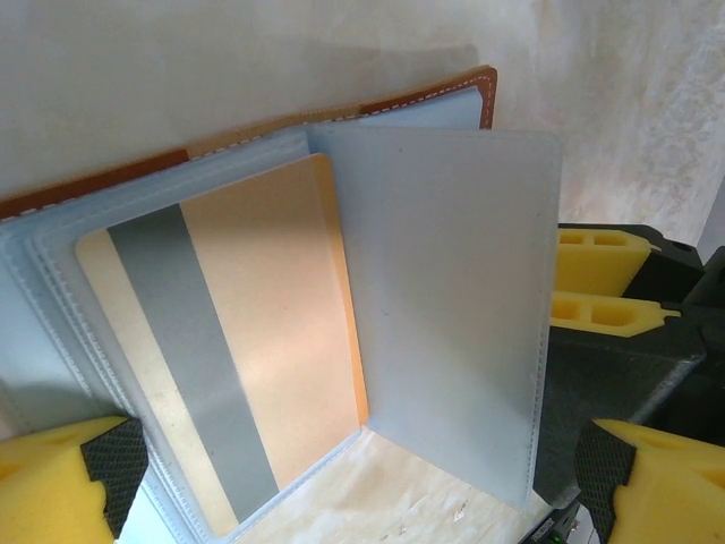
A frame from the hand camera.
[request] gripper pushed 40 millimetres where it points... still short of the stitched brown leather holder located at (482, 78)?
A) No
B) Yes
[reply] B
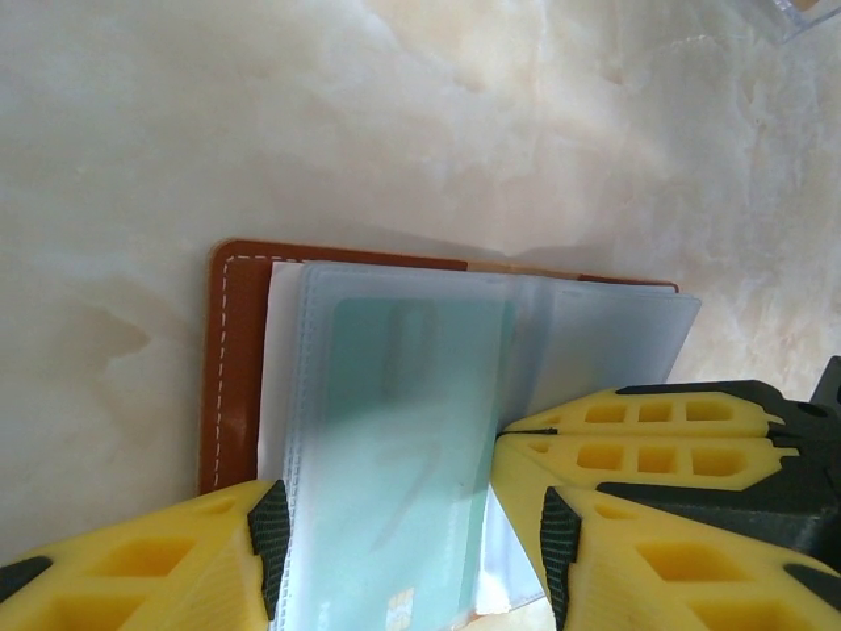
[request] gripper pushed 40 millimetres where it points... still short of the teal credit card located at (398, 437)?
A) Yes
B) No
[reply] B
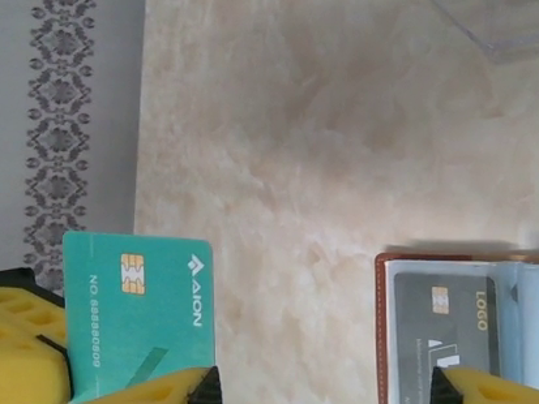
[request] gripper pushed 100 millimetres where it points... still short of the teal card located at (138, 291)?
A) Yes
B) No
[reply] B
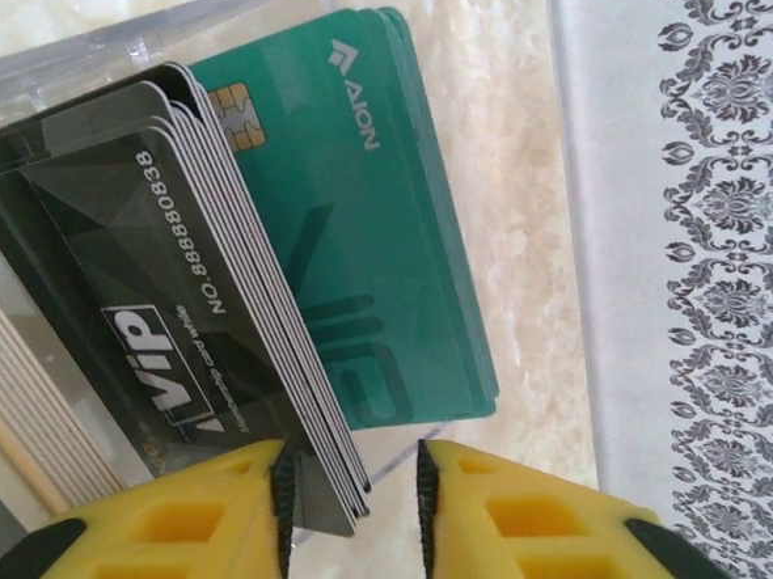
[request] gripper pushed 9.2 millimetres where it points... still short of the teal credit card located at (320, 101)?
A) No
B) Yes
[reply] B
